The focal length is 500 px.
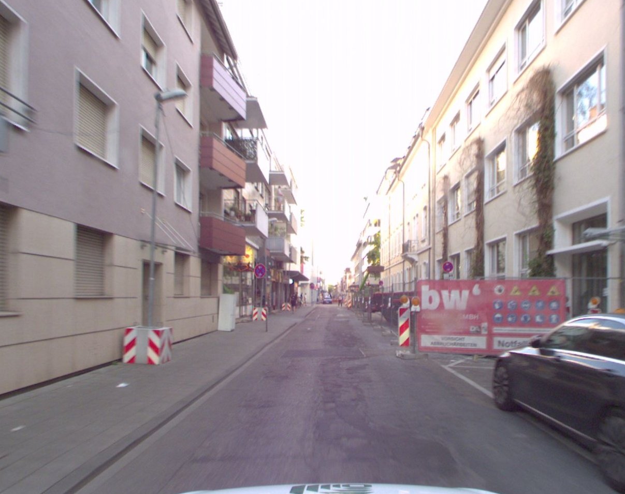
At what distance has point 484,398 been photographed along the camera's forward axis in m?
7.50

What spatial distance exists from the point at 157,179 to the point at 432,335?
24.6 ft

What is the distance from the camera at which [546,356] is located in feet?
18.0

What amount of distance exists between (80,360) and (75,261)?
181 cm

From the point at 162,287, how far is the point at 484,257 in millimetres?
15042

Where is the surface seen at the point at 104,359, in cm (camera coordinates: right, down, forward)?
(-427, 230, 1025)

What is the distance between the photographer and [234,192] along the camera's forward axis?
2519cm

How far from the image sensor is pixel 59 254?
28.5ft

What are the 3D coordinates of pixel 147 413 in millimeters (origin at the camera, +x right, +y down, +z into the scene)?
(-2176, 2180, 6492)

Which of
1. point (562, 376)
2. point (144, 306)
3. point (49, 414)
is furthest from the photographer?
point (144, 306)

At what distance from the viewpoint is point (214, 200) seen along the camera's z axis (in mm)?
21324

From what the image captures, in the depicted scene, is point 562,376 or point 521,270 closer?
point 562,376

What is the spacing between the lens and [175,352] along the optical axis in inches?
512

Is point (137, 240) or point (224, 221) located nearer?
point (137, 240)

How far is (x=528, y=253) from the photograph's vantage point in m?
18.3

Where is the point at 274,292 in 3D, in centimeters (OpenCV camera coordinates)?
(-332, 405, 4407)

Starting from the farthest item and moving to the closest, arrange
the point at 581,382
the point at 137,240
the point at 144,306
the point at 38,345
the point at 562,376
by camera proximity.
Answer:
the point at 144,306, the point at 137,240, the point at 38,345, the point at 562,376, the point at 581,382

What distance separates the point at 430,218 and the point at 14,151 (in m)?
32.9

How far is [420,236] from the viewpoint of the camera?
39.3 m

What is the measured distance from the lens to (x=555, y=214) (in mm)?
15800

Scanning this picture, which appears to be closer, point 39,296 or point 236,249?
point 39,296

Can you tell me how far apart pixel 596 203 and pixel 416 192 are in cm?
2934

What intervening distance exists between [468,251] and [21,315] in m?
22.5
